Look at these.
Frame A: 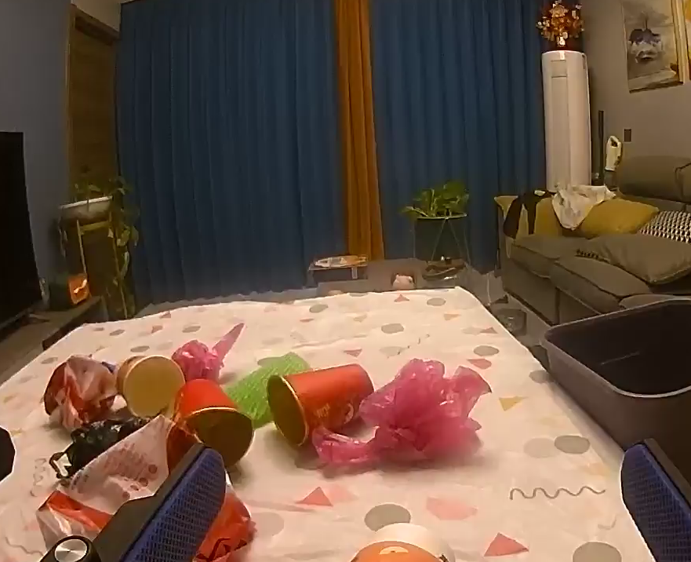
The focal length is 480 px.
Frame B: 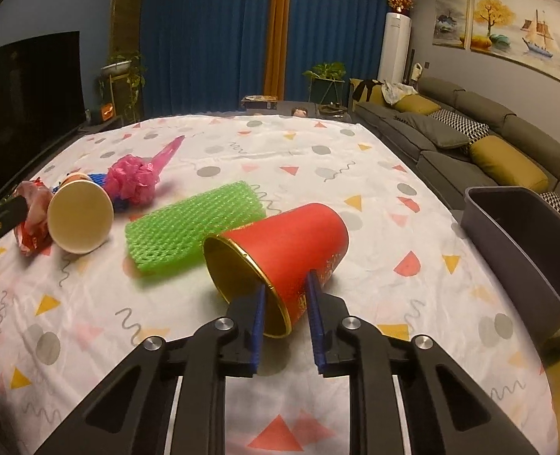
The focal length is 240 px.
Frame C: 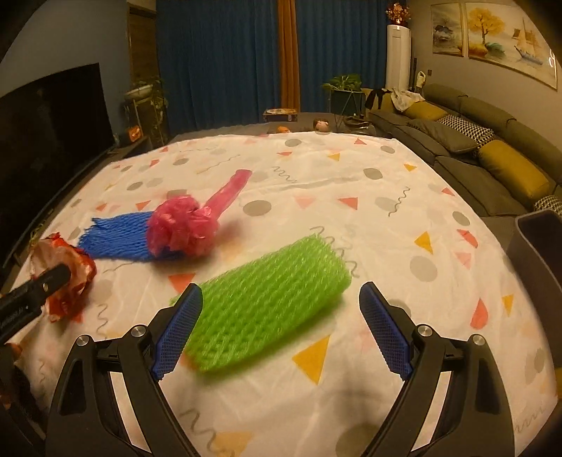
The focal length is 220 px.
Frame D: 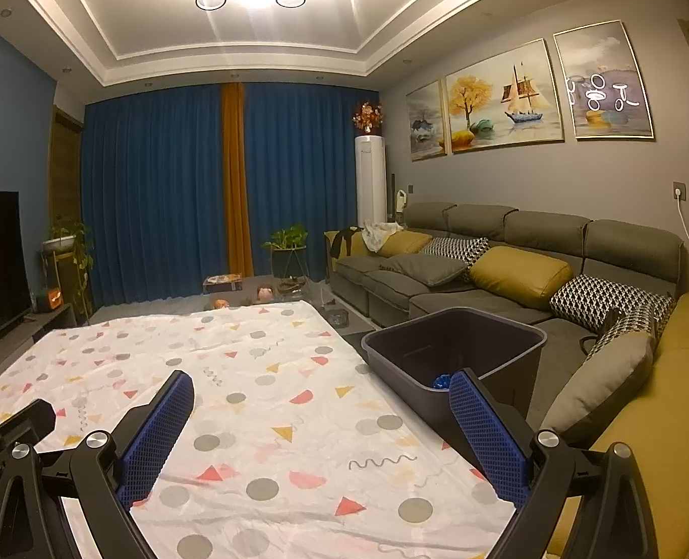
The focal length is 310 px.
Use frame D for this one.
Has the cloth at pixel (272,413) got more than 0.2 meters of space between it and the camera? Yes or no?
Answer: Yes.
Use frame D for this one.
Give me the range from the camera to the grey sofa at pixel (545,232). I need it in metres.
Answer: 1.65 meters.
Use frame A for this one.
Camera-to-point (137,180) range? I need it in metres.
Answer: 3.47 meters.
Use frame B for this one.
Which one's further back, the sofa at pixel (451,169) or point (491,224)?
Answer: The sofa at pixel (451,169).
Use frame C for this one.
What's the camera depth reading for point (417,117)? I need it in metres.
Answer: 1.70 meters.
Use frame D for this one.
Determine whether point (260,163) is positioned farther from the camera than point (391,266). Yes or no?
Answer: Yes.
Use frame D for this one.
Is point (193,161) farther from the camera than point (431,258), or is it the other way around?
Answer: Point (193,161).
